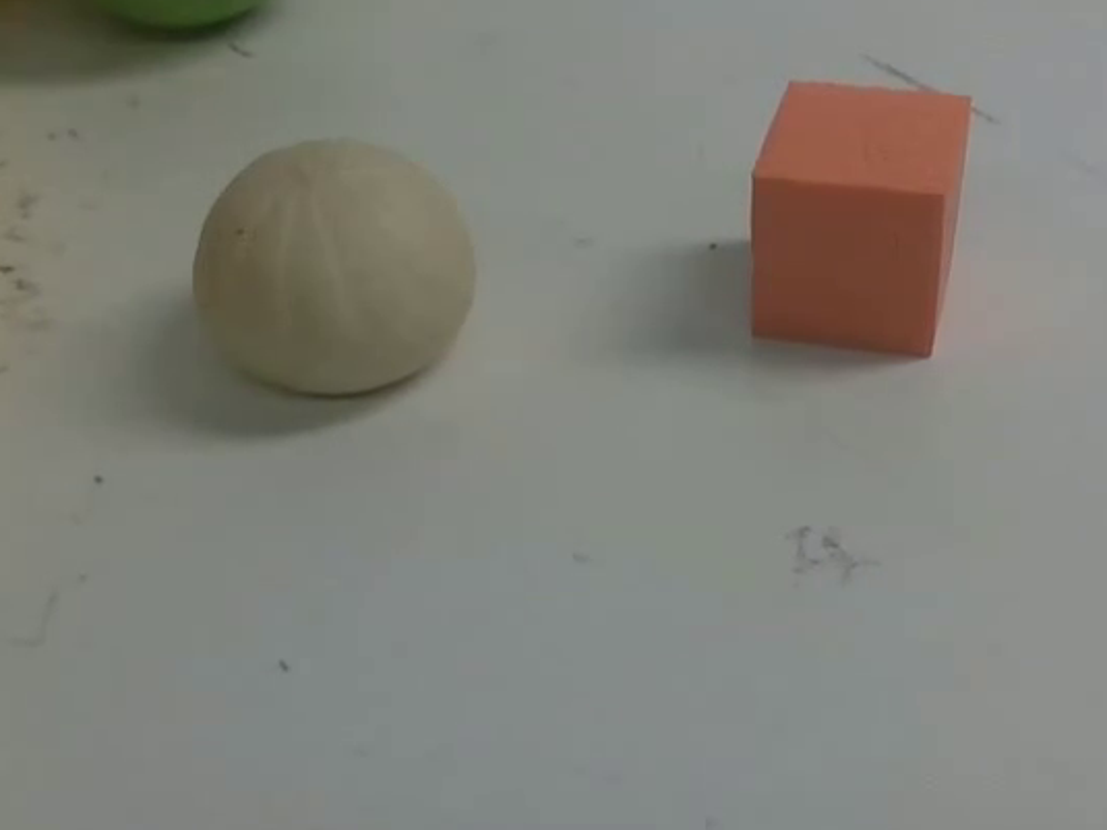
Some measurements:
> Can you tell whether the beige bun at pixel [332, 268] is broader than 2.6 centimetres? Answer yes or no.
yes
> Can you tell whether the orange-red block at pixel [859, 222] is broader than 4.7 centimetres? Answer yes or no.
no
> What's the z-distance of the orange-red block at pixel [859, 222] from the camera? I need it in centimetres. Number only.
33
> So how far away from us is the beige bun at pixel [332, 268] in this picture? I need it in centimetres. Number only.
33
